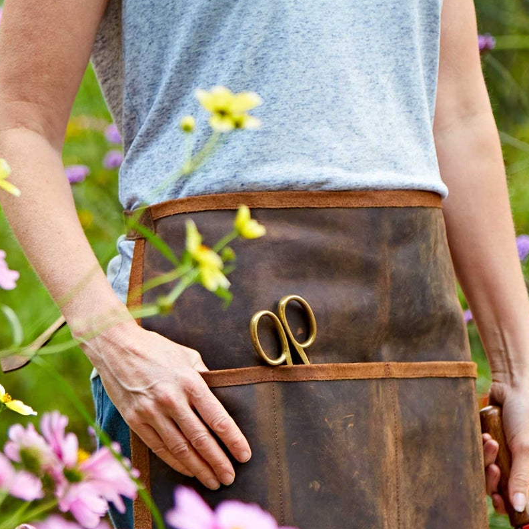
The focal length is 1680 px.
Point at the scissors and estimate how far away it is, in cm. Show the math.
Pixel: (283, 331)
Edge pixels: (269, 364), (299, 296)
Size in pixels = √((299 − 269)² + (364 − 296)²) = 74 px
Physical size ≈ 5.7 cm
Depth = focal length × physical size / size in pixels = 1680 × 5.7 / 74 = 129.4 cm
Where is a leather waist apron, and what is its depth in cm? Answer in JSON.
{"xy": [339, 406], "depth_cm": 130.0}
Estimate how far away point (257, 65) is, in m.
1.289
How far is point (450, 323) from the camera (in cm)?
138.6
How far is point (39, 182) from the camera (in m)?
1.299
